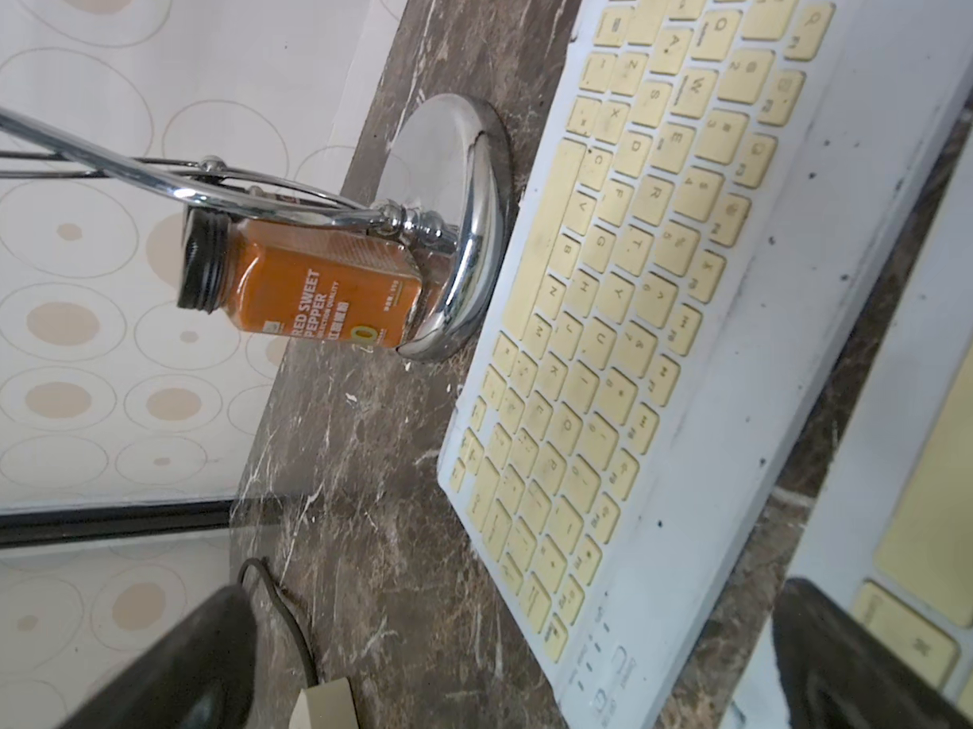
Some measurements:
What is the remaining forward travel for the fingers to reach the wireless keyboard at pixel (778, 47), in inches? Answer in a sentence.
Counting only the direction the gripper points, the wireless keyboard at pixel (778, 47) is ahead of the jaw tips by 4.1 in.
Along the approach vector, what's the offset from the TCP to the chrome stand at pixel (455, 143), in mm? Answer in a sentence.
The fingertips would draw level with the chrome stand at pixel (455, 143) after a forward move of 217 mm.
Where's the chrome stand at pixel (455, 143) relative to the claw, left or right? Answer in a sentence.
With respect to the fingers, the chrome stand at pixel (455, 143) is located on the left.
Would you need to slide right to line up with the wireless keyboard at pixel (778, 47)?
yes
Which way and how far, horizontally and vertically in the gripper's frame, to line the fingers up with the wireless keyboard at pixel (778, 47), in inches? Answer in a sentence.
The in-plane displacement from the gripper axis to the wireless keyboard at pixel (778, 47) amounts to 2.9 in right and 3.2 in up.
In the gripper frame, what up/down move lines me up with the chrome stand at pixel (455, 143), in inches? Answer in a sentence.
In gripper coordinates, the vertical correction needed to align with the chrome stand at pixel (455, 143) is 1.4 in up.
